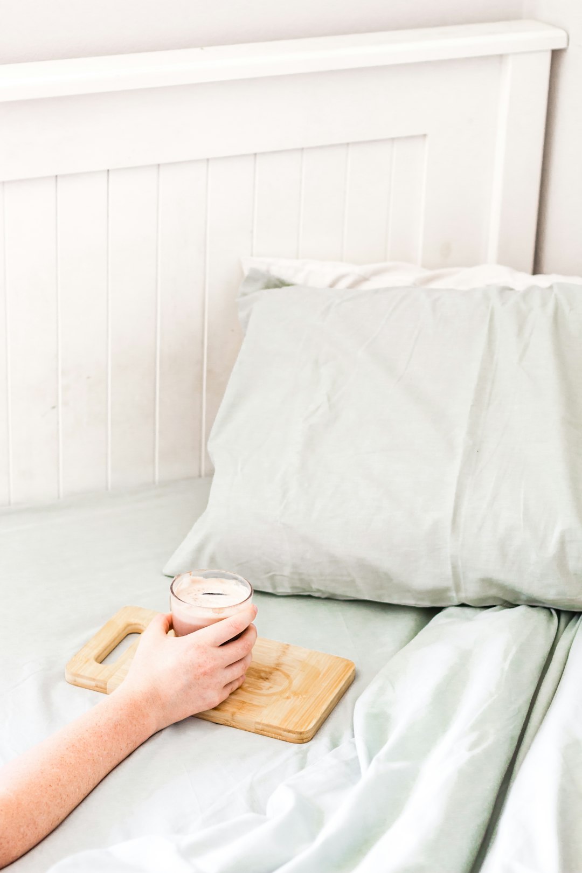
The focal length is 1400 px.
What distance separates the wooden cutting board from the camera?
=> 137cm
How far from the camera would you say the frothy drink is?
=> 139cm
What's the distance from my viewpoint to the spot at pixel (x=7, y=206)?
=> 169cm
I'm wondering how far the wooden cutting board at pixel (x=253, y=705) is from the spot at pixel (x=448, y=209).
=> 84cm
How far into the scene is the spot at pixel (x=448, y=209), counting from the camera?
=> 193cm
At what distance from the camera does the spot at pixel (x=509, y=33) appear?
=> 185cm
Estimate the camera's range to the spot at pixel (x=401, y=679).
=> 139cm
